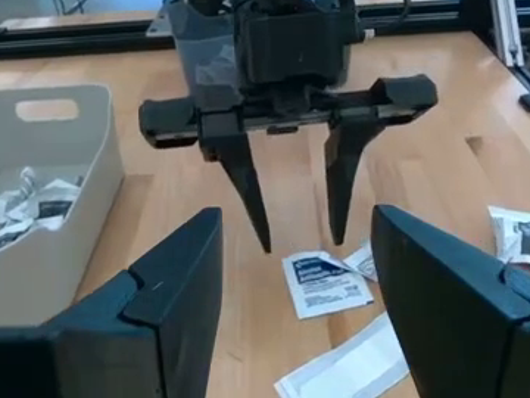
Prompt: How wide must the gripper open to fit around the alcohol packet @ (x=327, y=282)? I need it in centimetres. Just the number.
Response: 4.8

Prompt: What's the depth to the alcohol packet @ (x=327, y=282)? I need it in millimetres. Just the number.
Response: 311

